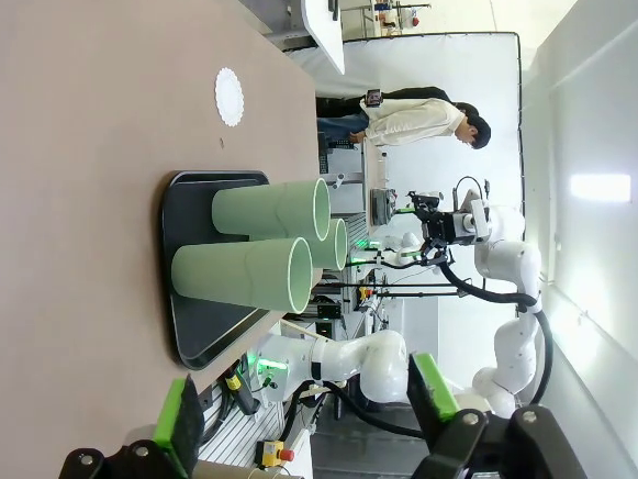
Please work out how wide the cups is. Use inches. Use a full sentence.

To grasp the cups, the gripper must open about 2.8 in.

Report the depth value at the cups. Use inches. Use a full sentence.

The distance between the lens and the cups is 16.5 in.

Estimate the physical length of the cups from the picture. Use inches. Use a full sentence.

The actual length of the cups is close to 6.7 in.

